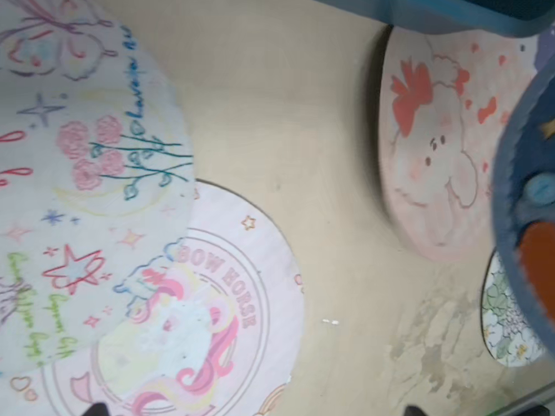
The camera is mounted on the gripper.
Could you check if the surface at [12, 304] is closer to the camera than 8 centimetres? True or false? false
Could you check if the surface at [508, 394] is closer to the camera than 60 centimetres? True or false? true
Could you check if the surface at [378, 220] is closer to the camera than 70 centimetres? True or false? true
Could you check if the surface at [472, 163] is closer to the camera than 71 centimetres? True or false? true
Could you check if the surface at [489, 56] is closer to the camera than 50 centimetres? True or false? true
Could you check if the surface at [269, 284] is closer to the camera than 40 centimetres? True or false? true
